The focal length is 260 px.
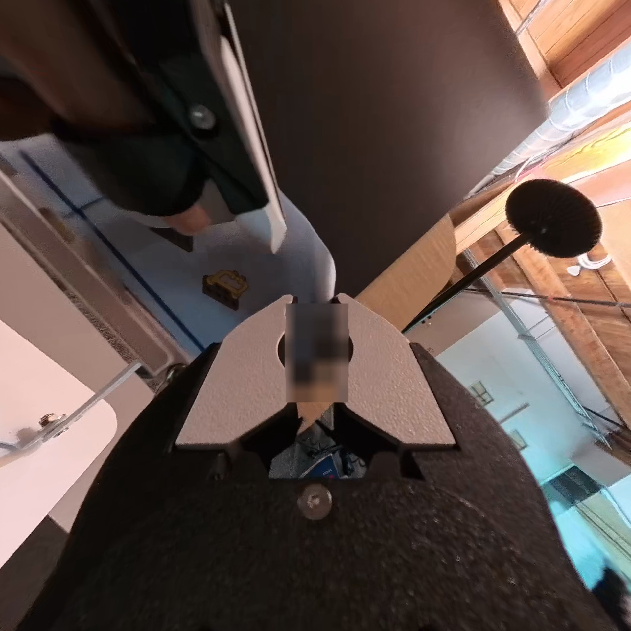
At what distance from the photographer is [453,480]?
56 millimetres

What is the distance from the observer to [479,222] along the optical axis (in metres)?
2.292

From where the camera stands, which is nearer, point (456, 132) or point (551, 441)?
point (456, 132)

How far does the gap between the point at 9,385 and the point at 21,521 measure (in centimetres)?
10.2

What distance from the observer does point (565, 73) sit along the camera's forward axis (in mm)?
2110

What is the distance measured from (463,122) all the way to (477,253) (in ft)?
16.500

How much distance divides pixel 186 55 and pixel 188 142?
0.095 ft

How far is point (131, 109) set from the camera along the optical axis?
2.76 inches

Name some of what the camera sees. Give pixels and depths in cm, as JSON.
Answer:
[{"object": "brick drawing", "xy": [224, 285], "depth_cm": 14.9}]

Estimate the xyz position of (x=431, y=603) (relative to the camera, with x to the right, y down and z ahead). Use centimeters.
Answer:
(1.7, 4.2, 3.8)

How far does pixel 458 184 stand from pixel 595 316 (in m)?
4.816

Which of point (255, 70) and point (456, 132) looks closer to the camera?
point (255, 70)

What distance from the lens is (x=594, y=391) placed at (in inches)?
169.60

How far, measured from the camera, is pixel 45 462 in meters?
0.202

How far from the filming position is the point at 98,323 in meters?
0.331

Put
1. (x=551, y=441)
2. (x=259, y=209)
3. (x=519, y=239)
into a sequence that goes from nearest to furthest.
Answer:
(x=259, y=209)
(x=519, y=239)
(x=551, y=441)

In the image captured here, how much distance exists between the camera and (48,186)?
120mm

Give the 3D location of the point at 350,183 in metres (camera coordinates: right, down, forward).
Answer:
(0.025, -0.092, 0.185)
